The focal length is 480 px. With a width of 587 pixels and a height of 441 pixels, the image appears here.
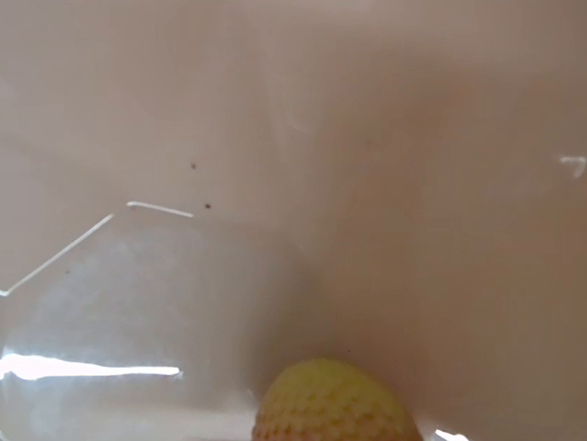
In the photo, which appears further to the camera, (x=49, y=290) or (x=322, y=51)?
(x=49, y=290)

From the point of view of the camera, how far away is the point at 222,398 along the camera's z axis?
0.109 metres

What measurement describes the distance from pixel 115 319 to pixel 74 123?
3.8 centimetres

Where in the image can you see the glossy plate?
[295, 59]

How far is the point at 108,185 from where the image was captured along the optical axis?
0.088 m

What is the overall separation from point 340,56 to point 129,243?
0.169ft

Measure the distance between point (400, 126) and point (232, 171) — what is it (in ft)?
0.100

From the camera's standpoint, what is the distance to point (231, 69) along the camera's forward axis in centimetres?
7.8

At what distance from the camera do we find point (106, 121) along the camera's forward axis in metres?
0.082

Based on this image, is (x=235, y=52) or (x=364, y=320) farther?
(x=364, y=320)

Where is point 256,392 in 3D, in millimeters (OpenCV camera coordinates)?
(-8, 36, 109)

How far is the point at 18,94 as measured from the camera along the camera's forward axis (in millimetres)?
80

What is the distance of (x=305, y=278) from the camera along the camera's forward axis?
0.098 meters

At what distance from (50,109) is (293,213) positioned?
0.044 m

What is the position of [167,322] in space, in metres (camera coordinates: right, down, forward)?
(-0.026, 0.020, 0.102)

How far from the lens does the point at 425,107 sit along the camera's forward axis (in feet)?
0.257

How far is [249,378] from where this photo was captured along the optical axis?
0.353 ft

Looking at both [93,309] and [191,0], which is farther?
[93,309]
